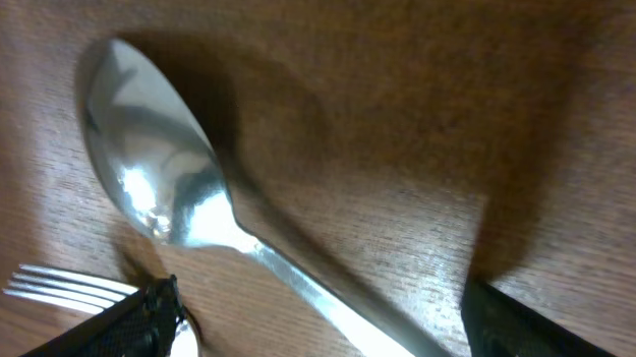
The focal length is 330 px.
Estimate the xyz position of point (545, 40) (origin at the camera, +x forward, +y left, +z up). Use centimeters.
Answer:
(7.0, -4.9, 3.0)

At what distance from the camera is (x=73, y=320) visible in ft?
0.468

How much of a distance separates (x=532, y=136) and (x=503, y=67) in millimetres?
18

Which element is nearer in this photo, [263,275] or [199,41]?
[199,41]

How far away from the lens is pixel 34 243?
0.423 ft

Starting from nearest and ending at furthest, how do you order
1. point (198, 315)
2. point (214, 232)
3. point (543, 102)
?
point (543, 102) → point (214, 232) → point (198, 315)

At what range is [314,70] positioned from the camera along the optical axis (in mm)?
82

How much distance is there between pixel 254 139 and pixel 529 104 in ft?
0.226

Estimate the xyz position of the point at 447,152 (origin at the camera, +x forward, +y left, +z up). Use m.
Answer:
(0.083, -0.033, 0.007)

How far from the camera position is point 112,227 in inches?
4.60

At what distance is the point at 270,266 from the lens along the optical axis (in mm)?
107

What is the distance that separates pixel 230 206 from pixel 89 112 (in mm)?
48

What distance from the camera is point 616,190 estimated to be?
0.079m

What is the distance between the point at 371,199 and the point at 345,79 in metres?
0.033

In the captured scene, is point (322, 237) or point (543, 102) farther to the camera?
point (322, 237)

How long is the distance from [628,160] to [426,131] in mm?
46

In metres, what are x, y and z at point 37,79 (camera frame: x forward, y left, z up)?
(0.100, 0.086, 0.030)

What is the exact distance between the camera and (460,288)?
0.097m

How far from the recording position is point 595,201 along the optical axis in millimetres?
81

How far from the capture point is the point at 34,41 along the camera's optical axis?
0.095 m

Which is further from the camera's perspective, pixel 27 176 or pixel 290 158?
pixel 27 176

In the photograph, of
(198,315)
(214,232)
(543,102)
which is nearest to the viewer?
(543,102)

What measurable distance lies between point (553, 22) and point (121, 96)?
10.5 cm
